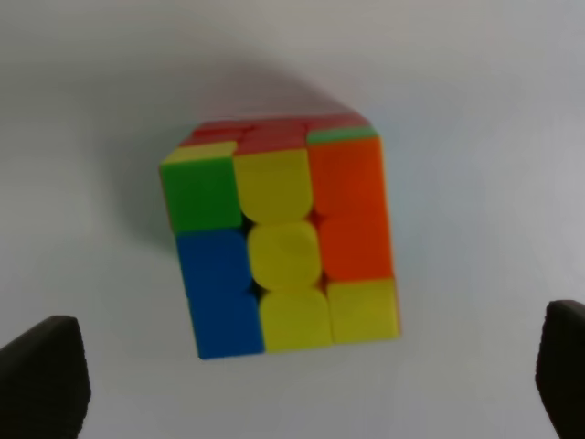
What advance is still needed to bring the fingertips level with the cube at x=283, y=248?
2.8cm
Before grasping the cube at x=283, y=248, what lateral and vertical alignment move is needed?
Left by 0.6cm; up by 1.1cm
